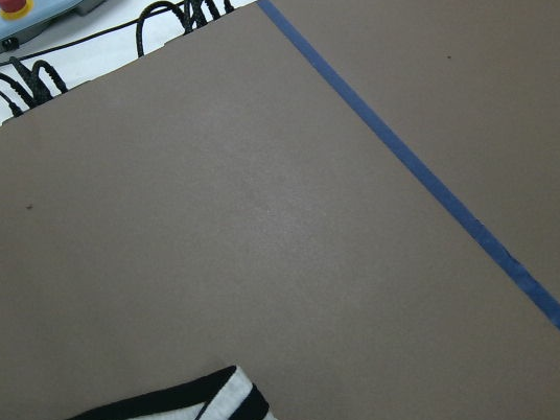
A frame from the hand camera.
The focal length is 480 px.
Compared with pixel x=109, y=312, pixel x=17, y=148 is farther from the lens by 6.9cm.
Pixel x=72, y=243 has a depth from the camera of 29.2cm.
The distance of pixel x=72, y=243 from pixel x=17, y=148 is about 9.4cm.
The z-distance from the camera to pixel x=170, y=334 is 25.6cm.
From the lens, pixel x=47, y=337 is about 26.2cm away.
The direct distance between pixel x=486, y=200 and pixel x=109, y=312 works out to 22.4cm.
